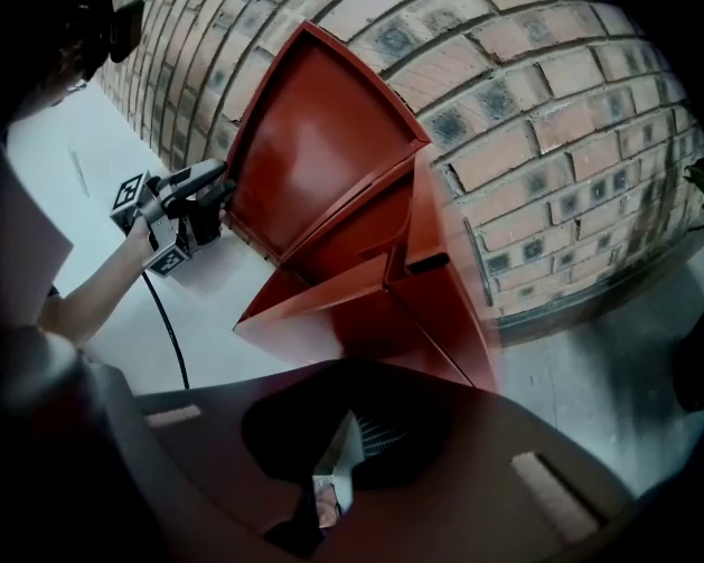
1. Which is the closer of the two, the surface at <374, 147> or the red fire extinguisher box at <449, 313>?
The red fire extinguisher box at <449, 313>, by the look of it.
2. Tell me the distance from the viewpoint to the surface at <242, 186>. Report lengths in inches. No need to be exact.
About 10 inches.
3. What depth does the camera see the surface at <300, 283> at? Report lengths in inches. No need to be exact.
Its depth is about 15 inches.
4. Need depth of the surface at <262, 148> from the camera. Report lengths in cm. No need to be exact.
19 centimetres from the camera.
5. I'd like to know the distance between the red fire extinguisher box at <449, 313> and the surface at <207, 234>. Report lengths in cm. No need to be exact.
roughly 32 centimetres
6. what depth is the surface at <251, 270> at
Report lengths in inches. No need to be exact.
Its depth is about 15 inches.
